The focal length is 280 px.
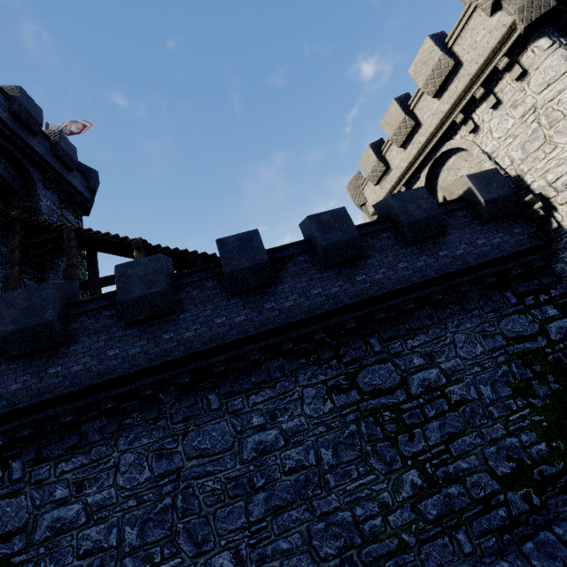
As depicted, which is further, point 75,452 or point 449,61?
point 449,61

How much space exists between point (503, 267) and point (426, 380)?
15.4ft

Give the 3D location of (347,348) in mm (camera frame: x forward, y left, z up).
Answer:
(8562, -1940, -1967)

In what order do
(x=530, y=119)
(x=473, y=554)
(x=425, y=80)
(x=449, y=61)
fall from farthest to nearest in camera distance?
(x=425, y=80), (x=449, y=61), (x=530, y=119), (x=473, y=554)

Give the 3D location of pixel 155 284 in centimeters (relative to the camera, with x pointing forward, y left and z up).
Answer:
(805, 363, -4)

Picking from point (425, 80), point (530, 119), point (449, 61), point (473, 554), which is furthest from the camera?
point (425, 80)

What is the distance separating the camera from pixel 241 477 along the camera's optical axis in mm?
7207

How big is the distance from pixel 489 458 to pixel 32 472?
38.7ft

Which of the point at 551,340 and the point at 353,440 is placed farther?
the point at 551,340

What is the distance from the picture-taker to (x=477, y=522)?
276 inches

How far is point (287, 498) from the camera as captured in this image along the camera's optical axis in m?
7.07

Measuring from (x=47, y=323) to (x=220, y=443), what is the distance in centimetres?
559

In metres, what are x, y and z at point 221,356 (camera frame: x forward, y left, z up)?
(7.93, 1.72, -2.04)

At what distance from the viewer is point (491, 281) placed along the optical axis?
30.2 feet

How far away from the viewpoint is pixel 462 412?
798cm

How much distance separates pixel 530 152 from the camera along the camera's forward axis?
9.80 m

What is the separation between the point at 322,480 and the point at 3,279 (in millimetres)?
13090

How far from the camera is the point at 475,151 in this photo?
37.4 feet

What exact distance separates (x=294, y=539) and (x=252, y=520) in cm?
107

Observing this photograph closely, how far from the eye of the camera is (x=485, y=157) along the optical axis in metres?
11.0

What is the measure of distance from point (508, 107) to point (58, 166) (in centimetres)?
2128

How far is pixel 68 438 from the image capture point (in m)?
7.25

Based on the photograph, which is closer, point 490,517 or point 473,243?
point 490,517
